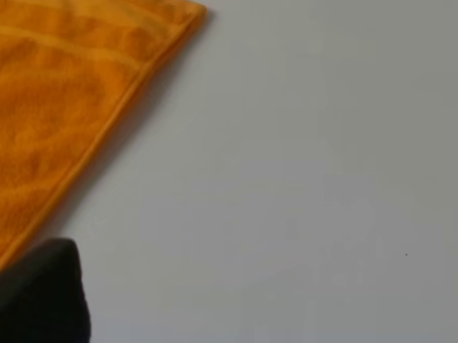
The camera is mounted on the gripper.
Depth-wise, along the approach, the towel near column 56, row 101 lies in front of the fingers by 34.0 cm.
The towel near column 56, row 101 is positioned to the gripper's left.
